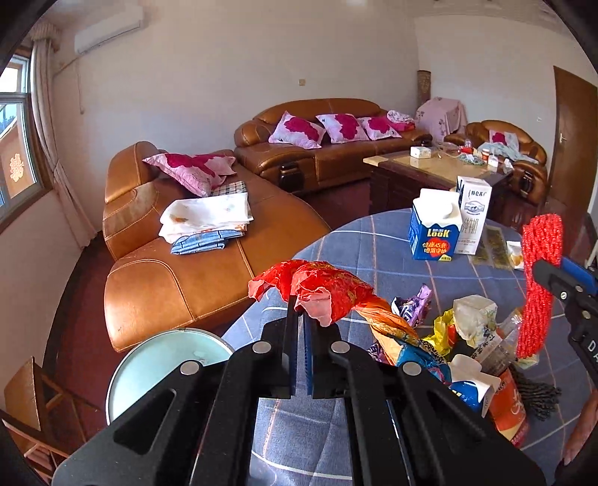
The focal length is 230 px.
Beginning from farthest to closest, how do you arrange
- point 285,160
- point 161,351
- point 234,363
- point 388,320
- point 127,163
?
point 285,160
point 127,163
point 161,351
point 388,320
point 234,363

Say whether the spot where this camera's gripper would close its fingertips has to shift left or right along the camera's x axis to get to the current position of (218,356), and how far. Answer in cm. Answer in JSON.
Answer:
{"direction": "left", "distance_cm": 11.5}

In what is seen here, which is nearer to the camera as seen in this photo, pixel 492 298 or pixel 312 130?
pixel 492 298

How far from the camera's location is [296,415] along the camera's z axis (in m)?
0.169

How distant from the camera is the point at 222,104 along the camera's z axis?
202.5 cm

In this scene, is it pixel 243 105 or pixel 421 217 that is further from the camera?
pixel 243 105

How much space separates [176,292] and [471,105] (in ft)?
14.636

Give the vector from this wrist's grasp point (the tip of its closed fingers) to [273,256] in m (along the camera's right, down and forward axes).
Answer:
(-0.090, 0.004, 0.679)

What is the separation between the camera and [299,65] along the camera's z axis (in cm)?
216.9

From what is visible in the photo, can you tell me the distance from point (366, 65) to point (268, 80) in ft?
5.232

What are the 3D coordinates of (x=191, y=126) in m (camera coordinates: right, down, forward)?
(-1.127, -1.244, 1.981)

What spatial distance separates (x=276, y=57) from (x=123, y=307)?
2781 millimetres

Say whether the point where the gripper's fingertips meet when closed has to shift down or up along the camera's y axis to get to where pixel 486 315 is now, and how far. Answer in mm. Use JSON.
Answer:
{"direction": "down", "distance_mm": 34}

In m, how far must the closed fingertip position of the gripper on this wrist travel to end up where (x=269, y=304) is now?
0.177

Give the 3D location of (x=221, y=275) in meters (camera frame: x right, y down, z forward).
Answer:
(-0.264, 0.101, 0.751)

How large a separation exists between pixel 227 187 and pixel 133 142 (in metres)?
1.448

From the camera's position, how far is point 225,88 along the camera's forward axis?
1.955m

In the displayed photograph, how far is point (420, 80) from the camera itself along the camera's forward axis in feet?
9.979

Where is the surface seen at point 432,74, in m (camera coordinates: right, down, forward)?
(2.446, -3.151, 2.815)

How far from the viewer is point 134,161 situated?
102.7cm

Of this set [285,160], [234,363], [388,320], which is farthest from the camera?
[285,160]

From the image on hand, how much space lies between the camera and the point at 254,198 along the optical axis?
1140mm

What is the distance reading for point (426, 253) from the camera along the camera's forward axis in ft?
1.086

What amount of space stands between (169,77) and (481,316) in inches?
107.16

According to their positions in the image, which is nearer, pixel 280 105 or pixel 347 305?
pixel 347 305

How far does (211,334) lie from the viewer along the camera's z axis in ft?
0.898

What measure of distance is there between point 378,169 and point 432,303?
4.208 feet
